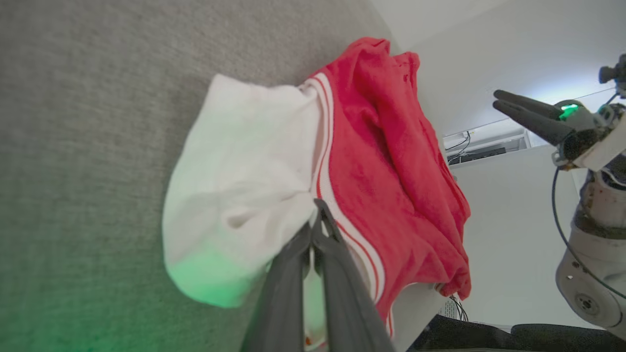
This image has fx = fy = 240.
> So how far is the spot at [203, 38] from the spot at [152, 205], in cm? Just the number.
7.0
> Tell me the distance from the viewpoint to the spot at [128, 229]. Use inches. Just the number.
2.9
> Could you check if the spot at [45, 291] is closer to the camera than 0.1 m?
yes
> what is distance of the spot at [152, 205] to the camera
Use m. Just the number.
0.079
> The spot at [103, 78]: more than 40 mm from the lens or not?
yes
